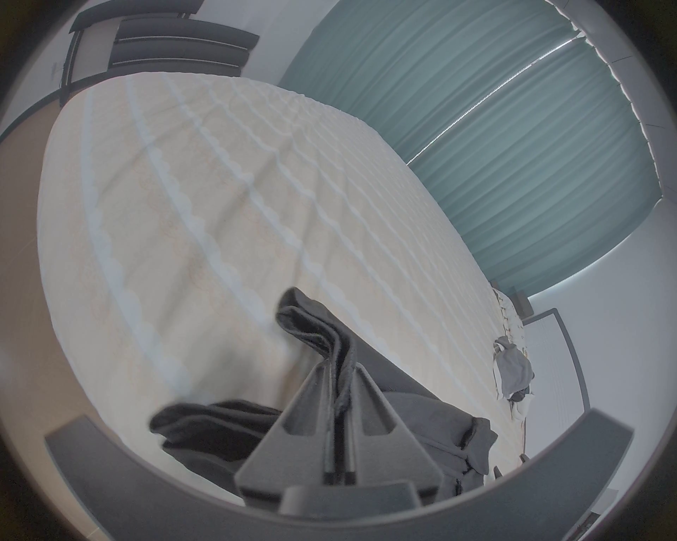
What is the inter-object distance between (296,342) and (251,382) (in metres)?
0.047

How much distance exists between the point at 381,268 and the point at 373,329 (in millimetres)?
100

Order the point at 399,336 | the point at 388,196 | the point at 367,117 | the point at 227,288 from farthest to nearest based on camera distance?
1. the point at 367,117
2. the point at 388,196
3. the point at 399,336
4. the point at 227,288

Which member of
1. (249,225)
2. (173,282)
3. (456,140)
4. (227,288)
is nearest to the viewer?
(173,282)

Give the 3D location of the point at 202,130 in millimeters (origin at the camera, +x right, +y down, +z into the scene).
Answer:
(-175, -182, 165)

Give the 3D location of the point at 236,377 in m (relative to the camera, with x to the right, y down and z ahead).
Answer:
(-0.070, 0.074, 0.105)

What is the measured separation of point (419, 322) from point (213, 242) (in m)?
0.293

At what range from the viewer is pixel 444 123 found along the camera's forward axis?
3.392 ft

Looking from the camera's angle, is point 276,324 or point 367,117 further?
point 367,117

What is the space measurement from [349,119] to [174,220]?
94.3cm

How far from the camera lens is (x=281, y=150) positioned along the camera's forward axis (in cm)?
24.9

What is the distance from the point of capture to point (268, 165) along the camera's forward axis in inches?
8.43

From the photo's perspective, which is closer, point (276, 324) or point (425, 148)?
point (276, 324)

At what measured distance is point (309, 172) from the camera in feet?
0.873

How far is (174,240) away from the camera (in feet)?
0.367

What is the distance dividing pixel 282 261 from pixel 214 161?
0.469 ft

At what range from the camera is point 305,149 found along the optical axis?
296 millimetres

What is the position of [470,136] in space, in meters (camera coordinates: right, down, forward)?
(0.995, -1.011, 0.989)

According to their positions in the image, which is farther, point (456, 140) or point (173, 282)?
point (456, 140)

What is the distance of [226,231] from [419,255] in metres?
0.375

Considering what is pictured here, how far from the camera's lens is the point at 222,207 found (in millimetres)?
150

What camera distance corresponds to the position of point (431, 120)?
1.068 metres

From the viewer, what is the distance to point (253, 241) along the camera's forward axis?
0.528 ft
